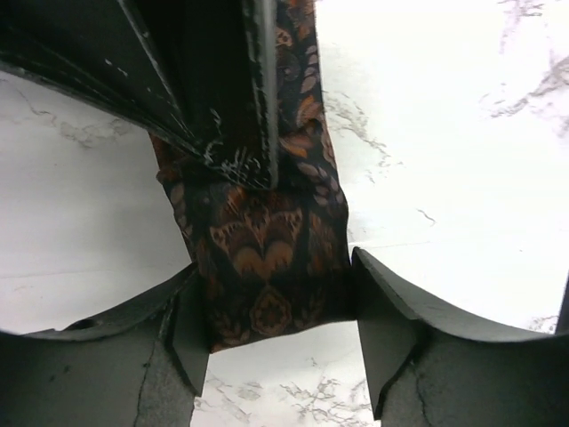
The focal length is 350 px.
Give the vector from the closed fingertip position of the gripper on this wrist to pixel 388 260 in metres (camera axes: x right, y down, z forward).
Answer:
(0.049, 0.003, 0.017)

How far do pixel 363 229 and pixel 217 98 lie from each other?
9.7cm

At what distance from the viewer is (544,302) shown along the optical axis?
0.597 ft

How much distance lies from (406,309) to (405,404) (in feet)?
0.080

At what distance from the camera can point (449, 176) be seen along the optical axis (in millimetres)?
156

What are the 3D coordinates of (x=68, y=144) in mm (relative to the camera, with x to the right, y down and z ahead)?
(-89, -28, 139)

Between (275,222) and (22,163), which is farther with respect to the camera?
(22,163)

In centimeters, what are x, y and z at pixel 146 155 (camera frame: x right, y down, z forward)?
(-5.9, -2.4, 14.2)

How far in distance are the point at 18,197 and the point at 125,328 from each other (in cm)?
11.3

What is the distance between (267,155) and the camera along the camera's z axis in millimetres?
103

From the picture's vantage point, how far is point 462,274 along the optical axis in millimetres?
173

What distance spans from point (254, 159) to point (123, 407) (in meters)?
0.069

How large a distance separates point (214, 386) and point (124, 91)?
0.155 metres

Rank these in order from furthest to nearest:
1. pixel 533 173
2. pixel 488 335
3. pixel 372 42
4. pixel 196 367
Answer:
pixel 533 173 > pixel 372 42 > pixel 196 367 > pixel 488 335

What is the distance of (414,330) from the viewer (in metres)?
0.080

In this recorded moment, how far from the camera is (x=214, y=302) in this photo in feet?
0.396

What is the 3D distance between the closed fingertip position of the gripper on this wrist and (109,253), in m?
0.079

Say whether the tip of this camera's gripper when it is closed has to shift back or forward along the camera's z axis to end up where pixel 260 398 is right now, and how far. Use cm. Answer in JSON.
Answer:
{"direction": "forward", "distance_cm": 3.9}

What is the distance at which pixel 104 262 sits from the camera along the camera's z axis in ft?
0.513

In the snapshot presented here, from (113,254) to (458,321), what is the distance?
0.141 meters

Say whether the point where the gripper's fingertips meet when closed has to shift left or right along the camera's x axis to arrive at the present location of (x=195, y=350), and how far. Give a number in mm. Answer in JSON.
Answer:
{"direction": "left", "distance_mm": 29}

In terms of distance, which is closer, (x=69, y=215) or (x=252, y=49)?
(x=252, y=49)

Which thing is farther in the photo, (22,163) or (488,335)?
(22,163)

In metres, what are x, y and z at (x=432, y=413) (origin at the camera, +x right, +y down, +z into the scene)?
(0.030, 0.042, 0.073)

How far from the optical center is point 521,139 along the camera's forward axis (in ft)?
0.500

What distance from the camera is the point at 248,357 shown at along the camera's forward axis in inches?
7.04

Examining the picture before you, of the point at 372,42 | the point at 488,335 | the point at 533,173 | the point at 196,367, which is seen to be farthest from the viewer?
the point at 533,173
